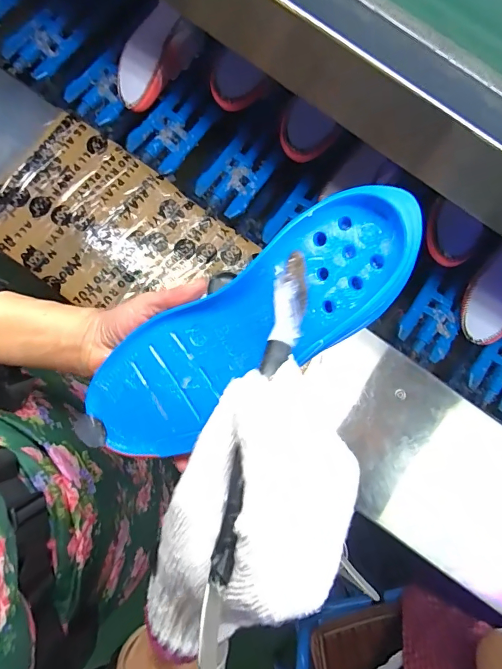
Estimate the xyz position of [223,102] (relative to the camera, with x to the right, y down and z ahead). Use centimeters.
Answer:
(-4.0, -34.8, 60.3)

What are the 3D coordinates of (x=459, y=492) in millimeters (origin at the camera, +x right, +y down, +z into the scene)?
(709, 535, 1400)

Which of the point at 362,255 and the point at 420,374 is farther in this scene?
the point at 420,374

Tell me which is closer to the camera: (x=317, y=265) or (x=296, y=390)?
(x=296, y=390)

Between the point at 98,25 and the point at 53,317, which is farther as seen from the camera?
the point at 98,25

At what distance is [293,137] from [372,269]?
0.420 meters

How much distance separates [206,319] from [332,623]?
0.790 meters

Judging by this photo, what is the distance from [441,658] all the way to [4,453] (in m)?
0.733

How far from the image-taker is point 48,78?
2.316ft

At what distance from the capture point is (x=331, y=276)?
26.0 centimetres

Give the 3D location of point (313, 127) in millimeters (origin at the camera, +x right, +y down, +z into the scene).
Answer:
(91, -298, 578)

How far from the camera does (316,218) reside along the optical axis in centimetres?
25.5

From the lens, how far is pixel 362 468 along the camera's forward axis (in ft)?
1.992

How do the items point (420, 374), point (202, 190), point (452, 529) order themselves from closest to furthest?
point (420, 374) < point (202, 190) < point (452, 529)

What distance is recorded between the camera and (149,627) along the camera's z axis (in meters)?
0.230

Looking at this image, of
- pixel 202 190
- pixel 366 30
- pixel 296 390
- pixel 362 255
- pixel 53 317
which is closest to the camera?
pixel 296 390

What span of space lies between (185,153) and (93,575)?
0.620 metres

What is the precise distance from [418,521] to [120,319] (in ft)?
4.606

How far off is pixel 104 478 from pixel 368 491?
369 millimetres

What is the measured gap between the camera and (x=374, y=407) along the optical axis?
0.640 metres

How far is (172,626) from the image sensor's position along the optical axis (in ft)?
0.726

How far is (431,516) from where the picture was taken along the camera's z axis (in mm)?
1383

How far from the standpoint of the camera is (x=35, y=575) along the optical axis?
319mm
